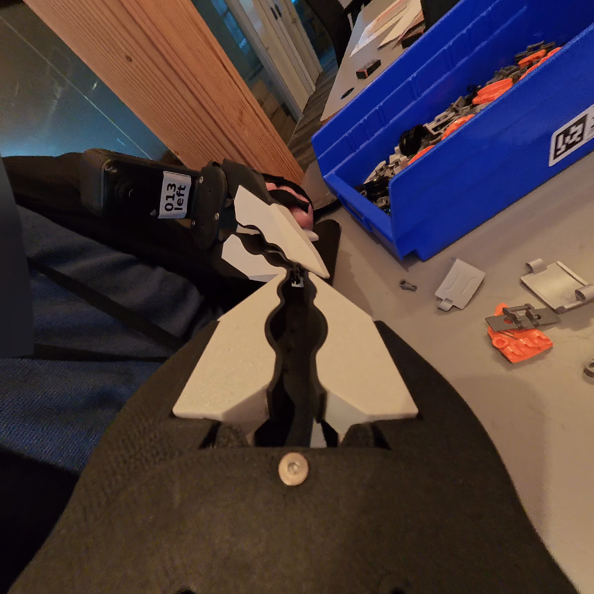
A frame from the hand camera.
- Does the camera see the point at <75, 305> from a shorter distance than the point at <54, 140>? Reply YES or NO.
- YES
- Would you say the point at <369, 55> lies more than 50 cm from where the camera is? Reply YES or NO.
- YES
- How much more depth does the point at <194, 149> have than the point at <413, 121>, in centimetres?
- roughly 24.0 cm
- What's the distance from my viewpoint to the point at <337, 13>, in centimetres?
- roughly 154.9 cm
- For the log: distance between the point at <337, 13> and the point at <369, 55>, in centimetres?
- roughly 146.5 cm
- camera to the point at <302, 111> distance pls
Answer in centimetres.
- roughly 397.8 cm
